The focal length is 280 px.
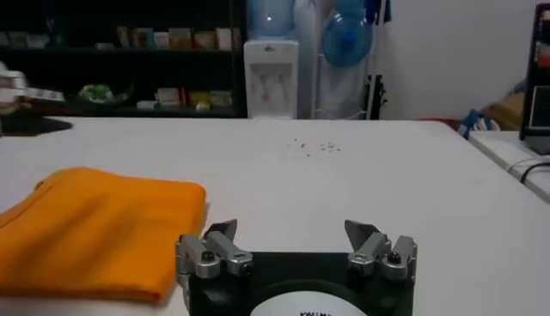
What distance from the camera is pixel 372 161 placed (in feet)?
1.544

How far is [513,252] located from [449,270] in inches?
3.22

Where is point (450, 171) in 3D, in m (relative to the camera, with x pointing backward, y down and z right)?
(-0.438, 0.019, 0.270)

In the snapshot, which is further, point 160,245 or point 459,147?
point 459,147

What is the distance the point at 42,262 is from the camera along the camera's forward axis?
28.8 cm

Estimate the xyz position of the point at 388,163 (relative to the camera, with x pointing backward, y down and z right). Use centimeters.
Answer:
(-46.4, 0.7, 18.1)

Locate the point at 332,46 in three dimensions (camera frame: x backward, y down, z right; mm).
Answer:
(-1504, -602, 289)

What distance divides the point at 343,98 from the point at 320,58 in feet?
1.062

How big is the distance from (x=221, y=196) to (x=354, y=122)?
1.163ft

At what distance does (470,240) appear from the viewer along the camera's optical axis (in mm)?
316

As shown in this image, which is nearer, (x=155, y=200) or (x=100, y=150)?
(x=155, y=200)

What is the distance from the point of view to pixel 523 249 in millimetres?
301

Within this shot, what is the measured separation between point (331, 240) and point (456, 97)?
80.55 inches

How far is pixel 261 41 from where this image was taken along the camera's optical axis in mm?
1488

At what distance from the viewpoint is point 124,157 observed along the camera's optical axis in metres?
0.503

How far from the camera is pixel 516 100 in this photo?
161.6 centimetres

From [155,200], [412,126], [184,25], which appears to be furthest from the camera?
[184,25]

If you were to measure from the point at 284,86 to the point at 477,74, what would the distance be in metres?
1.300

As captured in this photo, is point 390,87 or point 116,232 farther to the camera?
point 390,87

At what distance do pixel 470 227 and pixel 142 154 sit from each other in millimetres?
520

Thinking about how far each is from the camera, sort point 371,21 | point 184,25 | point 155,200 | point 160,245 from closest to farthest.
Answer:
1. point 160,245
2. point 155,200
3. point 371,21
4. point 184,25

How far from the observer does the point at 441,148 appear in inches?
19.92

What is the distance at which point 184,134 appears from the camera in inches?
22.91
